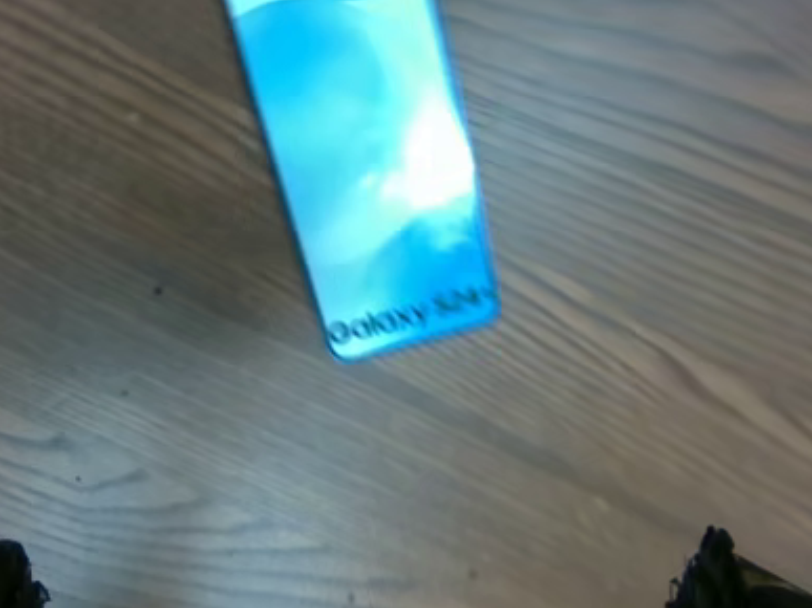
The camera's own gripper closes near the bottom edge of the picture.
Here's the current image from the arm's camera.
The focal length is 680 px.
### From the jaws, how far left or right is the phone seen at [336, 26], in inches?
left 0.5 in

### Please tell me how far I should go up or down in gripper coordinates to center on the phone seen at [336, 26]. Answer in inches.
up 2.6 in

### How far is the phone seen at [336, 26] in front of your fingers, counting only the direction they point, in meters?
0.202 m

